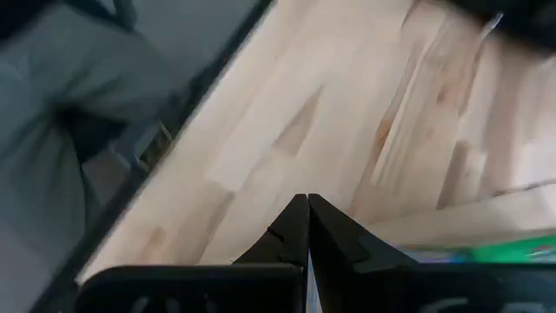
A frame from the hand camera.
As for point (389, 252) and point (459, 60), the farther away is point (459, 60).
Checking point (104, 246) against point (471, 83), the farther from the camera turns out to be point (471, 83).
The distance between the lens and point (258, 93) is 0.362 m.
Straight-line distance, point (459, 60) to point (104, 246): 0.519 m.
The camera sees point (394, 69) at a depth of 0.397 m.
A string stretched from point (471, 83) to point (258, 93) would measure 0.307 m.
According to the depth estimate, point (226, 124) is 0.344 m from the camera.
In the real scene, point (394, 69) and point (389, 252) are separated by 0.389 m, point to point.
